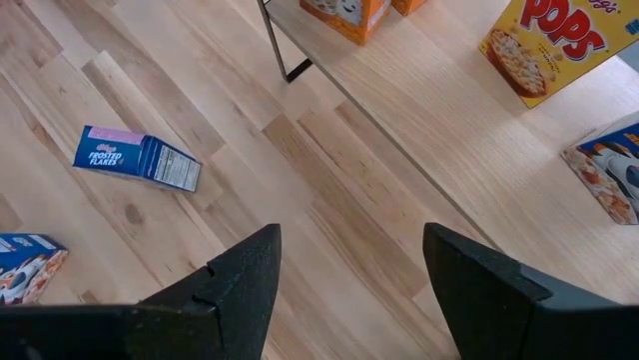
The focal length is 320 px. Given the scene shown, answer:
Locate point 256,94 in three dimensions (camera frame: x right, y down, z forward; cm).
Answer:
(-9.6, -11.8, 44.5)

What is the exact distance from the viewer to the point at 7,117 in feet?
1.476

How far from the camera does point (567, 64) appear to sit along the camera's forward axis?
0.218 metres

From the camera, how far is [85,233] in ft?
1.377

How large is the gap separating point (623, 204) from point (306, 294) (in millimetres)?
318

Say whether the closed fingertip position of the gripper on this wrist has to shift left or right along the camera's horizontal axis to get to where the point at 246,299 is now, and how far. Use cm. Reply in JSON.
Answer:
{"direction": "left", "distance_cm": 2.9}

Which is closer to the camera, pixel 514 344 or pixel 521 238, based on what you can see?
pixel 514 344

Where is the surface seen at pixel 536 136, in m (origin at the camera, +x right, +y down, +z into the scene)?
(0.179, -0.037, 0.272)

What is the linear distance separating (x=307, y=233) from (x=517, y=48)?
0.291m

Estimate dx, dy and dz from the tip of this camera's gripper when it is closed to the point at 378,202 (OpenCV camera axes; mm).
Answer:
(58, 10, 306)

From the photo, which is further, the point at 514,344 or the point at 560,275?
the point at 560,275

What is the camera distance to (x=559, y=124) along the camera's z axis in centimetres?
27.2

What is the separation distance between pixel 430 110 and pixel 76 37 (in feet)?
1.690

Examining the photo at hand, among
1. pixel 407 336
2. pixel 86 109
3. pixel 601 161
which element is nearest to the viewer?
pixel 601 161

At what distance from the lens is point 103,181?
1.413 feet

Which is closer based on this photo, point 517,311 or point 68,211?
point 517,311

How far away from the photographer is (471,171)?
0.883ft

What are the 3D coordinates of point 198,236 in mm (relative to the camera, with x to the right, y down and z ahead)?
(-164, 72, 415)

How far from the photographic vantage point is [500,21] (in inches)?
9.79

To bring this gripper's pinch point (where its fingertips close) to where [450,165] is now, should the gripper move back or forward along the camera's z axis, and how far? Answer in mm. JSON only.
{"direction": "forward", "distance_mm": 162}

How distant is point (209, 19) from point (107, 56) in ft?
0.511

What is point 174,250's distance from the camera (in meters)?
0.413

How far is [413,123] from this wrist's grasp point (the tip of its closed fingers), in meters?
0.193

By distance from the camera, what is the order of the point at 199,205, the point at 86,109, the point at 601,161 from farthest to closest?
the point at 86,109, the point at 199,205, the point at 601,161

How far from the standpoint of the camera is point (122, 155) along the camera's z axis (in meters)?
0.305

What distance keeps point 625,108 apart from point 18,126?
706mm

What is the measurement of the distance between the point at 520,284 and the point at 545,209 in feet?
0.797
